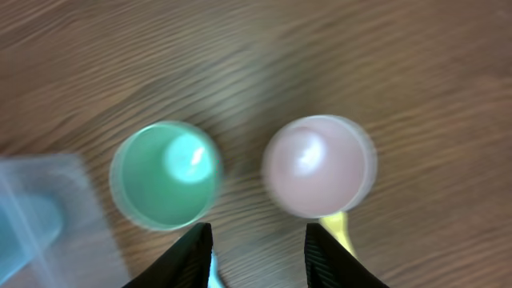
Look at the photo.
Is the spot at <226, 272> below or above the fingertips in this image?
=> Below
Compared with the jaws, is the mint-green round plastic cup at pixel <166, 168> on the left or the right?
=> Left
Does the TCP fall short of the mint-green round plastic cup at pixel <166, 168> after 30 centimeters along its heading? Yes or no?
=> No
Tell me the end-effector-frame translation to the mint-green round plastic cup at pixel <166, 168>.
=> 8.9 centimeters to the left, 6.1 centimeters down, 15.5 centimeters forward
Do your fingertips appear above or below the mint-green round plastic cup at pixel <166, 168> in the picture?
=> Below
